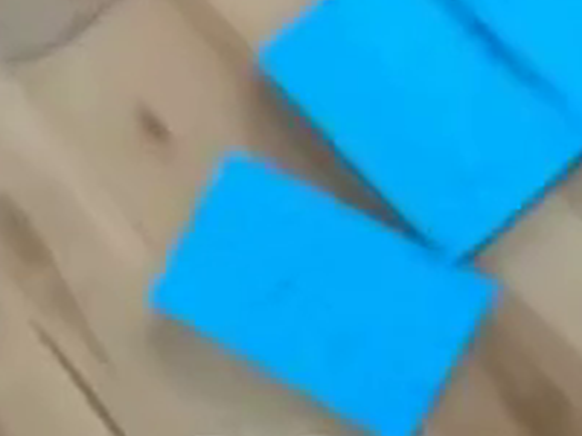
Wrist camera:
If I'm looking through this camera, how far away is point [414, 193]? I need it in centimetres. 33.2 centimetres, roughly.
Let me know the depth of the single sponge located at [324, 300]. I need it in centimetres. It's 32.6 centimetres away.
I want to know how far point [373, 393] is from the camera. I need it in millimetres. About 316 millimetres.
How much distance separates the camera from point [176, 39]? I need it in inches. The camera is 15.0 inches from point [176, 39].
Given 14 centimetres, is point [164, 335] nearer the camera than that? no
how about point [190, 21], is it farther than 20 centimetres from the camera yes
